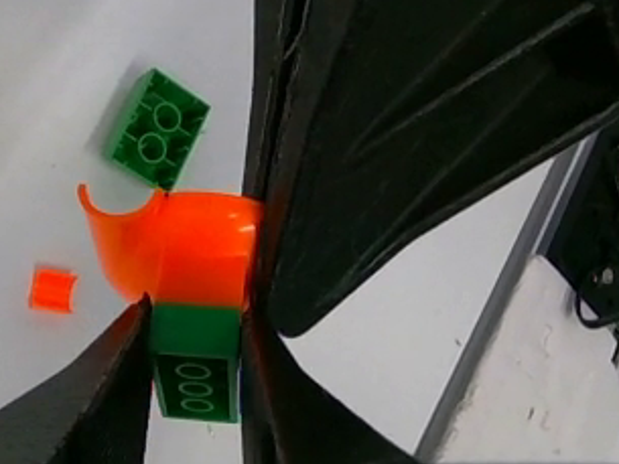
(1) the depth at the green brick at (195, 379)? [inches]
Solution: Approximately 5.6 inches
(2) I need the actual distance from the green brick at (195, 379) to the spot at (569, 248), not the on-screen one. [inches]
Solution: Approximately 15.8 inches
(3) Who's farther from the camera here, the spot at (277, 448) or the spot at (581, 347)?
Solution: The spot at (581, 347)
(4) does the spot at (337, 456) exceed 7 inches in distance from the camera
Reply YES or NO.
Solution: NO
